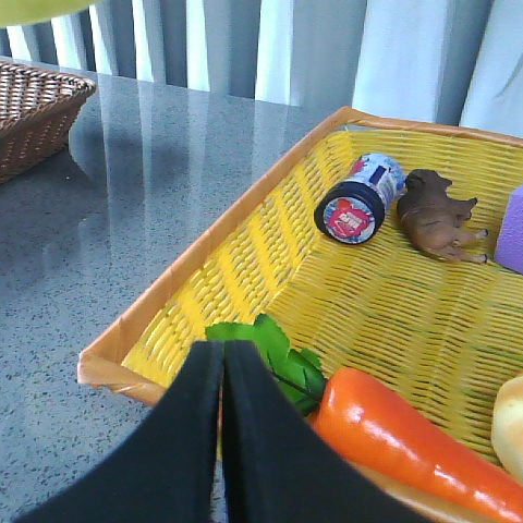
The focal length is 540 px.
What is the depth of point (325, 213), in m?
0.408
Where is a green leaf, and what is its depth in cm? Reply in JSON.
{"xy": [296, 369], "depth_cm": 26.5}
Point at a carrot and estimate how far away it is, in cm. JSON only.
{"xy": [364, 420], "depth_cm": 23.2}
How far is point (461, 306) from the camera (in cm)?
36.4
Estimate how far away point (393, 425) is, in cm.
22.9
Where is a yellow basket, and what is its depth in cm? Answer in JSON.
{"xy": [445, 331], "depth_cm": 34.4}
